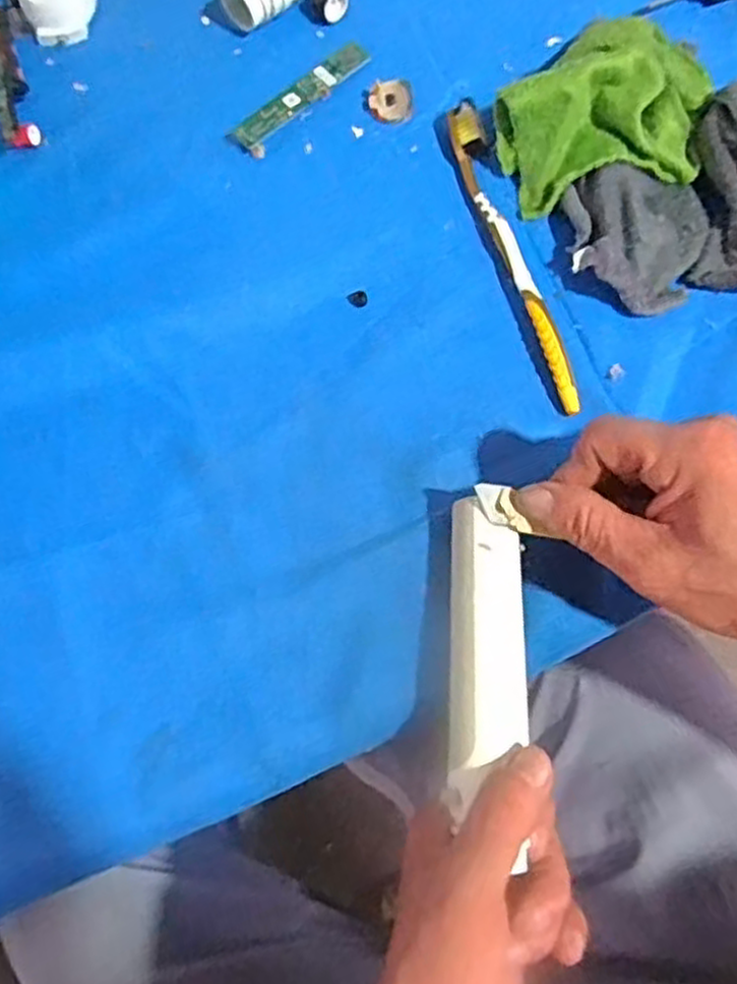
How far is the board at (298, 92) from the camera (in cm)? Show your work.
Edge pixels: (239, 149), (359, 45)
Actual size parallel to the image plane ≈ 9.1 cm
Size in the image = √((359 - 239)² + (149 - 45)²) = 159 px
Focal length ≈ 750 px
Distance = focal length · actual size / size in the image = 750 · 9.1 / 159 = 42.9 cm
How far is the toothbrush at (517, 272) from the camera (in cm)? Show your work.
Edge pixels: (454, 106), (568, 416)
Actual size parallel to the image plane ≈ 17.2 cm
Size in the image = √((568 - 454)² + (416 - 106)²) = 330 px
Distance = focal length · actual size / size in the image = 750 · 17.2 / 330 = 39.1 cm
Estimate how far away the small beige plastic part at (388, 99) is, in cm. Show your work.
Edge pixels: (364, 101), (412, 101)
Actual size parallel to the image plane ≈ 2.8 cm
Size in the image = 412 - 364 = 48 px
Distance = focal length · actual size / size in the image = 750 · 2.8 / 48 = 43.8 cm
